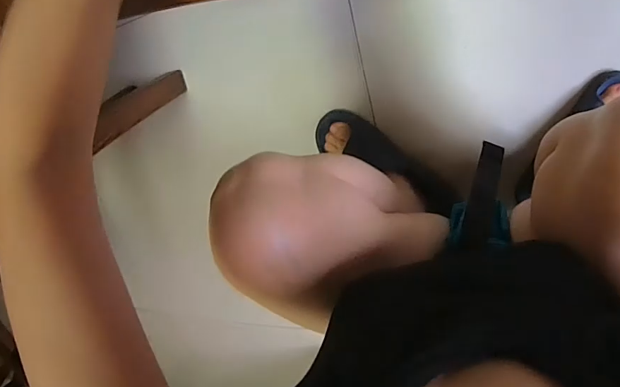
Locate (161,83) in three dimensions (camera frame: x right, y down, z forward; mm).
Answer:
(-292, -198, 780)

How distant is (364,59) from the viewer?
65.4 cm

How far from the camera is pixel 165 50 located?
81.3cm

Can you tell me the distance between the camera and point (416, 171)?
70.0 cm

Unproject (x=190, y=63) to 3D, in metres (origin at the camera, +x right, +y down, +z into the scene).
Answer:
(-0.242, -0.241, 0.796)

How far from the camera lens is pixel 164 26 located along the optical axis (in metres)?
0.804

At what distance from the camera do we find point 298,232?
1.108 ft

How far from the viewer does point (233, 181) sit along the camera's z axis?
1.193 ft

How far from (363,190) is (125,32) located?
2.366 ft

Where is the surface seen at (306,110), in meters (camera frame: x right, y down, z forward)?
(-0.007, -0.139, 0.727)

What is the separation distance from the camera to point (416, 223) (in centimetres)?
45.3

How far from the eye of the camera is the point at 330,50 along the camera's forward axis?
0.671 m

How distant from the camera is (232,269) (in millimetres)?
338
